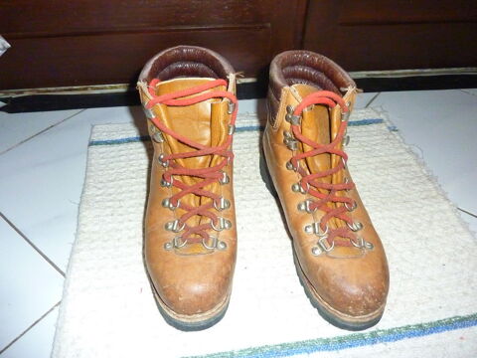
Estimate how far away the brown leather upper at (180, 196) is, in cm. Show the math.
Edge pixels: (185, 45), (196, 315)
Actual size ≈ 31.6 cm
Size in the image = √((196 − 185)² + (315 − 45)²) = 270 px
Focal length ≈ 340 px
Depth = focal length × actual size ÷ size in the image = 340 × 31.6 ÷ 270 = 39.8 cm
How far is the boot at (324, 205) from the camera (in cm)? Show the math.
Edge pixels: (301, 49), (346, 328)
Actual size ≈ 32.9 cm
Size in the image = √((346 − 301)² + (328 − 49)²) = 283 px
Depth = focal length × actual size ÷ size in the image = 340 × 32.9 ÷ 283 = 39.5 cm
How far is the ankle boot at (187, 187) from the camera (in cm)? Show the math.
Edge pixels: (185, 45), (196, 328)
Actual size ≈ 33.1 cm
Size in the image = √((196 − 185)² + (328 − 45)²) = 283 px
Depth = focal length × actual size ÷ size in the image = 340 × 33.1 ÷ 283 = 39.8 cm
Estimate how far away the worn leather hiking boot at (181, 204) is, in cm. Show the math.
Edge pixels: (188, 44), (186, 330)
Actual size ≈ 33.3 cm
Size in the image = √((188 − 186)² + (330 − 44)²) = 286 px
Depth = focal length × actual size ÷ size in the image = 340 × 33.3 ÷ 286 = 39.6 cm
